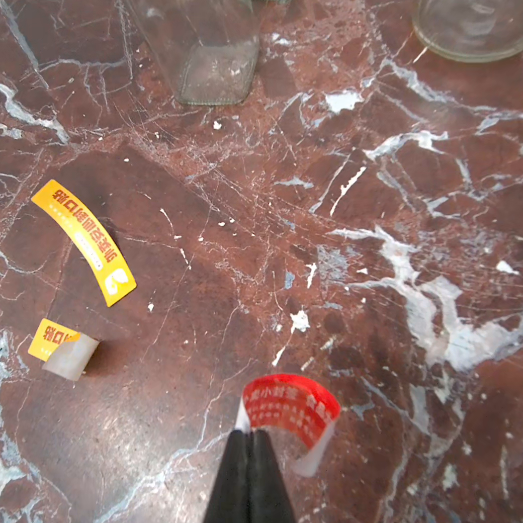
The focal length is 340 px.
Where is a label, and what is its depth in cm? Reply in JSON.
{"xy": [54, 199], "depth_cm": 19.7}
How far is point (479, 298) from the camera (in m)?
0.15
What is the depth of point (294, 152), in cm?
20.0
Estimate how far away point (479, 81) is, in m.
0.19
